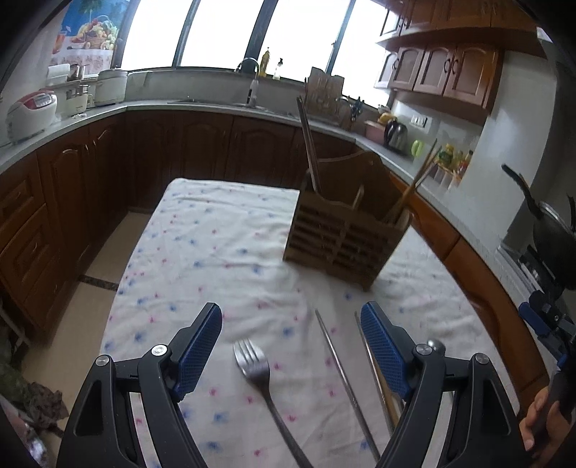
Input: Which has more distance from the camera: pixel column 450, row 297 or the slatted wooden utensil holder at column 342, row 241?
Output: Pixel column 450, row 297, by depth.
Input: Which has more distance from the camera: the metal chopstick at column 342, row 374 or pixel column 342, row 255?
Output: Pixel column 342, row 255, by depth.
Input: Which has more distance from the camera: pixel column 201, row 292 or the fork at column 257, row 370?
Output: Pixel column 201, row 292, by depth.
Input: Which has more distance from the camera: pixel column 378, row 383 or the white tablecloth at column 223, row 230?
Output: The white tablecloth at column 223, row 230, by depth.
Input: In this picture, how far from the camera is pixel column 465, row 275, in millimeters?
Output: Roughly 500mm from the viewpoint.
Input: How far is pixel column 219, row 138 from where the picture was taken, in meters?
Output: About 1.200m from the camera.
